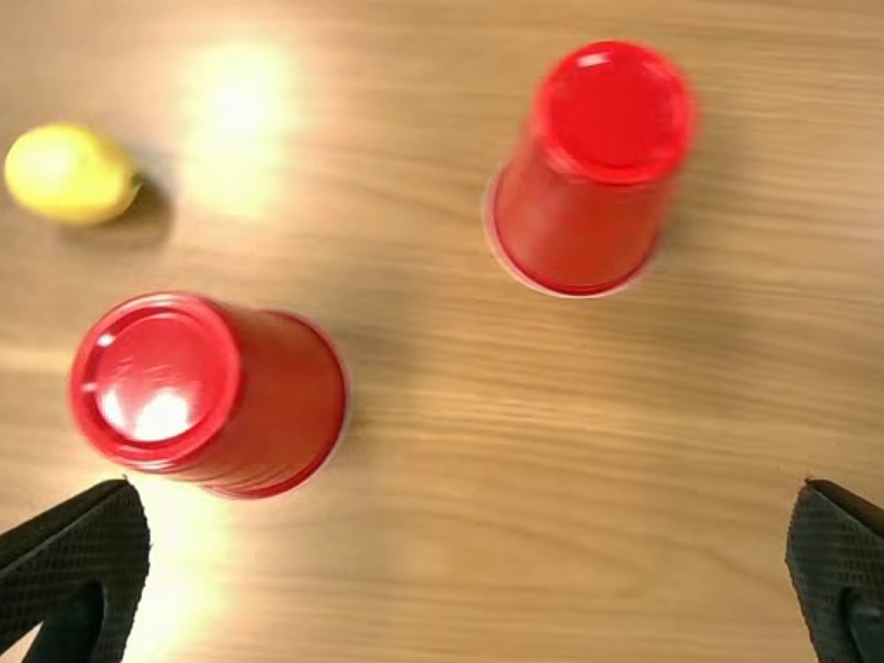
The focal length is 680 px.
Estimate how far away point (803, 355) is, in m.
0.347
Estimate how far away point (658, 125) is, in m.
0.258
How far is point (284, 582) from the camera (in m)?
0.323
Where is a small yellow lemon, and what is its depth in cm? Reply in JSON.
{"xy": [70, 175], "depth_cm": 33.0}
